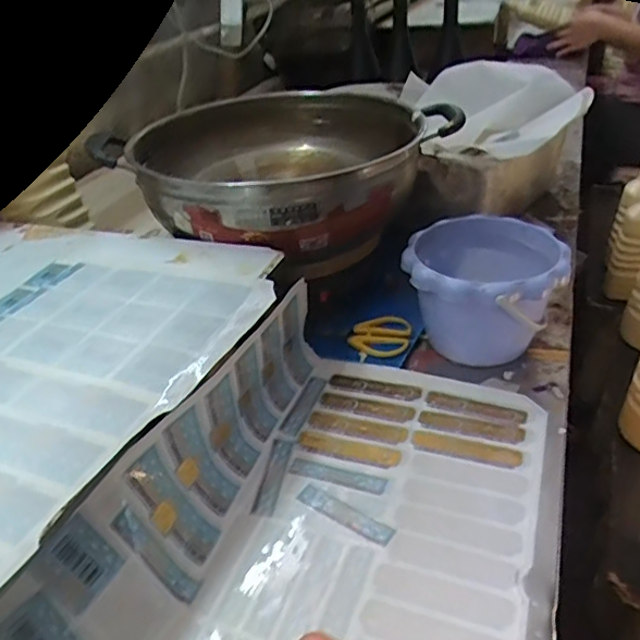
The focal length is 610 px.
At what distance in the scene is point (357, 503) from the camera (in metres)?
0.489

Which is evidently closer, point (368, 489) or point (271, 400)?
point (368, 489)

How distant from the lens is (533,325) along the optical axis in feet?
1.862

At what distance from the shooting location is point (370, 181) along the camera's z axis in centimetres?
55.6

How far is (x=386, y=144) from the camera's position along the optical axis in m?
0.713

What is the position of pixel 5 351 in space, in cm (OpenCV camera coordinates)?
(-25.1, 2.5, 48.4)

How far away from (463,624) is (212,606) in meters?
0.172

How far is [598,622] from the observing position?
1017 millimetres

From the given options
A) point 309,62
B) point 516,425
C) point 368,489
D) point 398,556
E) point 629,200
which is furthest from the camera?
point 309,62

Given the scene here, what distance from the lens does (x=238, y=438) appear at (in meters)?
0.531

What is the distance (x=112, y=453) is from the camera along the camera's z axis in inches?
14.99

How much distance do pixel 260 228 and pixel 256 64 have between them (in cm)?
128.2

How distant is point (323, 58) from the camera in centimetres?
155.3

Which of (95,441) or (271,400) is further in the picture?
(271,400)

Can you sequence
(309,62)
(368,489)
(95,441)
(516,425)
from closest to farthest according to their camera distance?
(95,441)
(368,489)
(516,425)
(309,62)

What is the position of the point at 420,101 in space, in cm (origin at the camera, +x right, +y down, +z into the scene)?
(17.6, -38.1, 105.8)

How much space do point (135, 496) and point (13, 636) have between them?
0.107m

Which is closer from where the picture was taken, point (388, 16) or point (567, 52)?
point (388, 16)

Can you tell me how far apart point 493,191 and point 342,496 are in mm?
465

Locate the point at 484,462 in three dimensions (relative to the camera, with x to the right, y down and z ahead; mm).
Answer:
(141, 122, 519)

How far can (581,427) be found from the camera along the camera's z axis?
129.7 centimetres

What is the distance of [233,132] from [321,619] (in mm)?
607

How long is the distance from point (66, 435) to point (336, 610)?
218 millimetres
